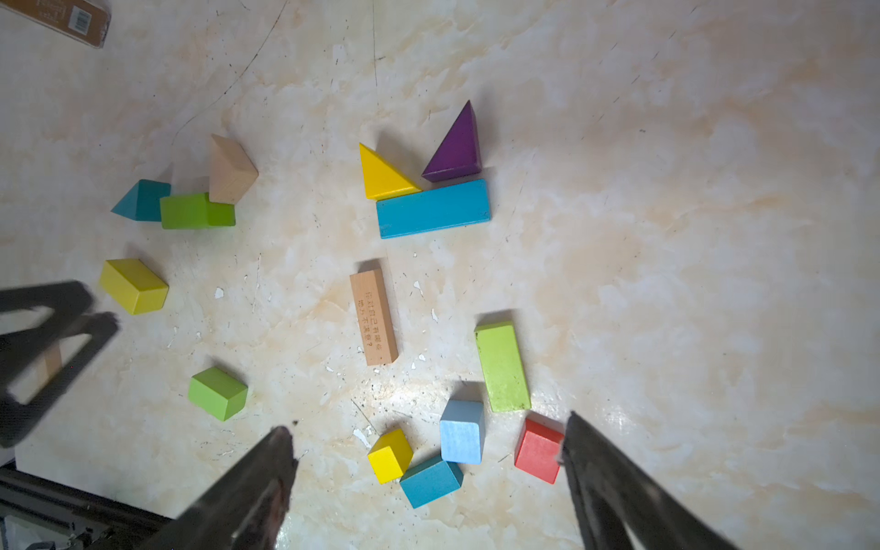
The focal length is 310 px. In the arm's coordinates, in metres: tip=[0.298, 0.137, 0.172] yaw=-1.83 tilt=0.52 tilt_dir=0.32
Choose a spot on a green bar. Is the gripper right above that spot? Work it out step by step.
Green bar: pixel (496, 337)
Where the gripper would land: (490, 332)
Gap right in the image ≈ 0.004 m
Gap up in the image ≈ -0.004 m
Image right, in the arm's axes = (cos(yaw), sin(yaw)) = (cos(-1.83), sin(-1.83)) = (-0.256, -0.967)
Image up, in the arm's axes = (-sin(yaw), cos(yaw)) = (0.967, -0.256)
Move = gap right * image right + gap up * image up = 0.004 * (-0.256, -0.967) + (-0.004) * (0.967, -0.256) = (-0.005, -0.003) m
Goal = tip + move = (0.298, 0.137) + (-0.005, -0.003) = (0.293, 0.134) m
Distance to move = sqrt((-0.005)^2 + (-0.003)^2) = 0.006 m
Lined up (within 0.02 m)? 0.006 < 0.02, so yes
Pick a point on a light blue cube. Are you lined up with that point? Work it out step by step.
Light blue cube: pixel (462, 420)
Where the gripper would land: (490, 332)
Gap right in the image ≈ -0.019 m
Gap up in the image ≈ -0.062 m
Image right, in the arm's axes = (cos(yaw), sin(yaw)) = (cos(-1.83), sin(-1.83)) = (-0.256, -0.967)
Image up, in the arm's axes = (-sin(yaw), cos(yaw)) = (0.967, -0.256)
Move = gap right * image right + gap up * image up = -0.019 * (-0.256, -0.967) + (-0.062) * (0.967, -0.256) = (-0.055, 0.034) m
Goal = tip + move = (0.298, 0.137) + (-0.055, 0.034) = (0.243, 0.171) m
Distance to move = sqrt((-0.055)^2 + 0.034^2) = 0.065 m
Lined up (within 0.02 m)? 0.065 >= 0.02, so no
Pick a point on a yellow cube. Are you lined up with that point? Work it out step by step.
Yellow cube: pixel (129, 281)
Where the gripper would land: (490, 332)
Gap right in the image ≈ -0.376 m
Gap up in the image ≈ 0.024 m
Image right, in the arm's axes = (cos(yaw), sin(yaw)) = (cos(-1.83), sin(-1.83)) = (-0.256, -0.967)
Image up, in the arm's axes = (-sin(yaw), cos(yaw)) = (0.967, -0.256)
Move = gap right * image right + gap up * image up = -0.376 * (-0.256, -0.967) + 0.024 * (0.967, -0.256) = (0.119, 0.357) m
Goal = tip + move = (0.298, 0.137) + (0.119, 0.357) = (0.417, 0.494) m
Distance to move = sqrt(0.119^2 + 0.357^2) = 0.376 m
Lined up (within 0.02 m)? 0.376 >= 0.02, so no
